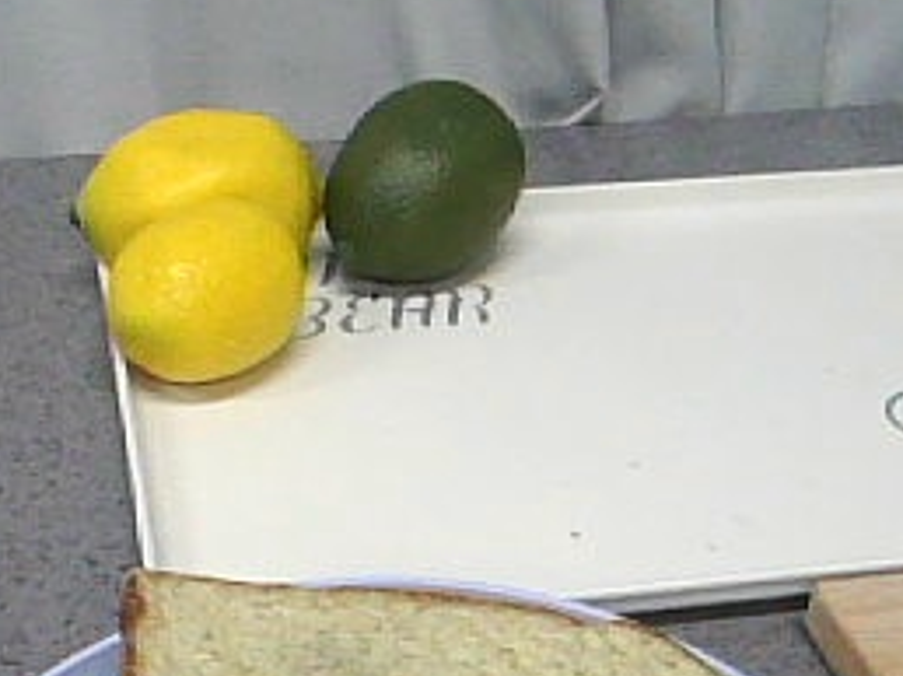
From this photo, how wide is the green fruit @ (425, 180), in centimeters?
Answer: 7.0 cm
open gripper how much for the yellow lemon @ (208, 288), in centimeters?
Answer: 6.7 cm
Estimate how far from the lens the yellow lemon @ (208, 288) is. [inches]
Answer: 21.7 in
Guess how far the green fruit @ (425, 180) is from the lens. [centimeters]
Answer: 60.6 cm
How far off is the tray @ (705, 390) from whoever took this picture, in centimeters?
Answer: 58.7 cm
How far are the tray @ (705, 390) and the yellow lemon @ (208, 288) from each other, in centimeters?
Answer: 17.3 cm
